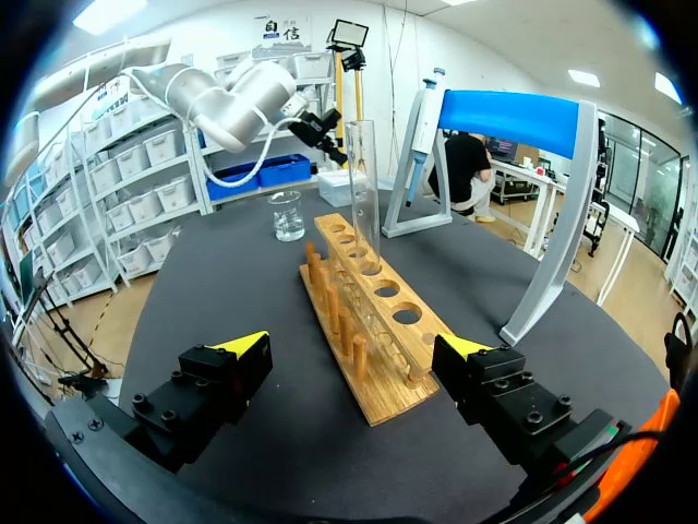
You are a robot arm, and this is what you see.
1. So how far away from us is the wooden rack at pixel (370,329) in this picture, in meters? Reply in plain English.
Looks like 0.231 meters.
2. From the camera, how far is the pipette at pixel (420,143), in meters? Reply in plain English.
Maybe 0.296 meters.
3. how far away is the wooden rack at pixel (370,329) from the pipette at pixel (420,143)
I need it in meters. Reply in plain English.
Roughly 0.259 meters in a straight line.
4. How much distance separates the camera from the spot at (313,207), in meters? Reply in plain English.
0.575 meters.
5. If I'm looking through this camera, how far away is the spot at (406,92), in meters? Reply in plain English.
That's 2.193 meters.
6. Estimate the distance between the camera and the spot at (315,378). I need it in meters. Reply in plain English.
It's about 0.199 meters away.
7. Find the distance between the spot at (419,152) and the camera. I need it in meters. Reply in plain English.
0.305 meters, roughly.
